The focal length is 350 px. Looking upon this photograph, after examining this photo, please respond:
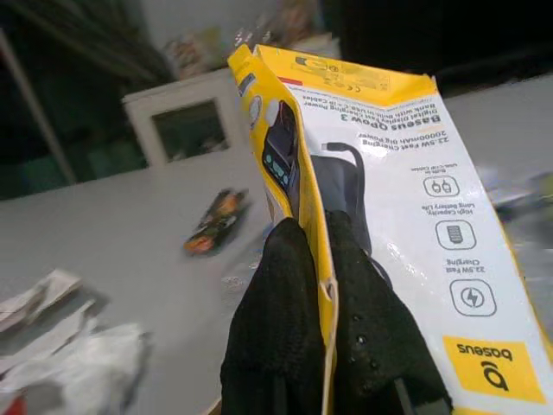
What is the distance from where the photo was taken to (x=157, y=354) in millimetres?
259

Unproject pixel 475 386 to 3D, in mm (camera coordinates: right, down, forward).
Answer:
(48, 44, 84)

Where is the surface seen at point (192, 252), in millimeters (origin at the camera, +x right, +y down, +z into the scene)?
(-97, 52, 395)

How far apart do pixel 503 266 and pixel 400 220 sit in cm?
3.5

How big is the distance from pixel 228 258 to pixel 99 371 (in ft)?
0.491

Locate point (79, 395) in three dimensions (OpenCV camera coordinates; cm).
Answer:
(-13.3, 12.6, 23.4)

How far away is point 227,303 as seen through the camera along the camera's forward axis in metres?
0.296

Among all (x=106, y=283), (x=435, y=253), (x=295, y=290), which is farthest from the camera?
(x=106, y=283)

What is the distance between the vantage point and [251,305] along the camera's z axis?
0.067 meters

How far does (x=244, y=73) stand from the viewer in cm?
15.5

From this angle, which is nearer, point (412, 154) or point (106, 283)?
point (412, 154)

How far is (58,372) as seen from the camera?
0.250m

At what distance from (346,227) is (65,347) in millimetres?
290

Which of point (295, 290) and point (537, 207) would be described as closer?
point (295, 290)

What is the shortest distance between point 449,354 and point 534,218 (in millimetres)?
260

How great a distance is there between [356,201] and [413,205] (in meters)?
0.021

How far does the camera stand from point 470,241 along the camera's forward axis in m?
0.115

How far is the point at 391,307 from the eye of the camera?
0.211 ft

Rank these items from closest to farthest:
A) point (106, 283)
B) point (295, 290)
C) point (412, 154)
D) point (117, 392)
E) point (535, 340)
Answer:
point (295, 290) → point (535, 340) → point (412, 154) → point (117, 392) → point (106, 283)

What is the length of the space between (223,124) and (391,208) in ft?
3.820

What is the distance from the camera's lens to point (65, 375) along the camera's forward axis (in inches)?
9.69

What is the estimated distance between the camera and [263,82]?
138mm

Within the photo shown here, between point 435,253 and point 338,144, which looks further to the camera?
point 338,144
